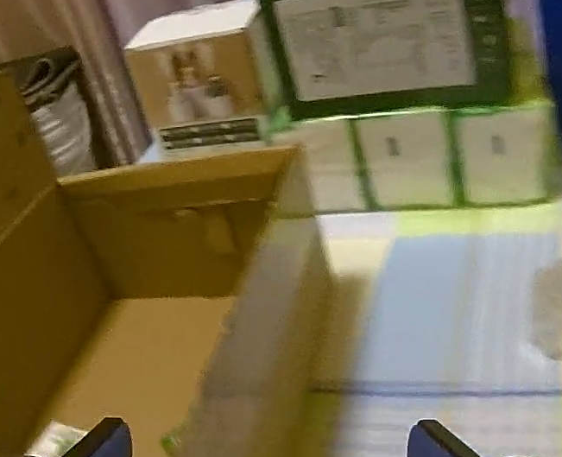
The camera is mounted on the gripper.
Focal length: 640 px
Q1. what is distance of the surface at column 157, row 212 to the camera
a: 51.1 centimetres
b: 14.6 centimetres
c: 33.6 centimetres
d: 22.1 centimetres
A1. a

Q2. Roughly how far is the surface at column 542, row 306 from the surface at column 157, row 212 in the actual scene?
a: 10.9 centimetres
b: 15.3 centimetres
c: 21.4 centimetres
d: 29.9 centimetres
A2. d

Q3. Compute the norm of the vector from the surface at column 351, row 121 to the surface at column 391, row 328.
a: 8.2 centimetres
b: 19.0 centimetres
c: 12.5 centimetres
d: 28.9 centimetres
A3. b

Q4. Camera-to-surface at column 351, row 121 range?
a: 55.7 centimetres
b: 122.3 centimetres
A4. a

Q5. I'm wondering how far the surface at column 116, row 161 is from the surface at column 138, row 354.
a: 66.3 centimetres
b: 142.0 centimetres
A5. b

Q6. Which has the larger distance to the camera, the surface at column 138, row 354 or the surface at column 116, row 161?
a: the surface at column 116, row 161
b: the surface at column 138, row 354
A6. a

